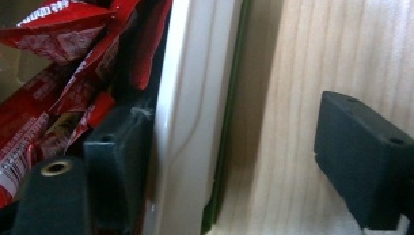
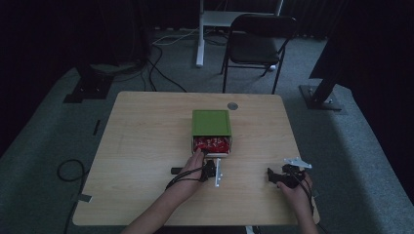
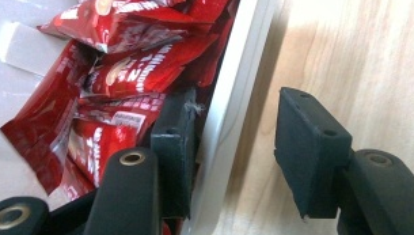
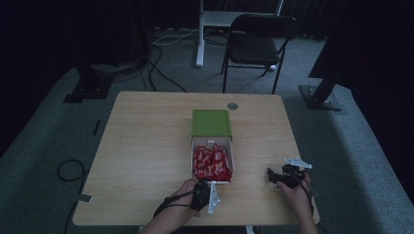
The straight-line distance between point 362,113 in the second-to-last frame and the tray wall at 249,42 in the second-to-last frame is 6.1 centimeters.
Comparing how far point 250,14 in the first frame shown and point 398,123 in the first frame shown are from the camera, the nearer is point 398,123 in the first frame shown.
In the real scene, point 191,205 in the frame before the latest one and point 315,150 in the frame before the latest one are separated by 3.8 centimeters, point to point.
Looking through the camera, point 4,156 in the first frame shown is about 7.9 centimeters away.
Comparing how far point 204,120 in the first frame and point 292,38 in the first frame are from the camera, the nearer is point 204,120 in the first frame.
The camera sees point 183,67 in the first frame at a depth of 7.9 centimeters.
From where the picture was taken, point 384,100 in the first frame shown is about 9.6 centimeters away.
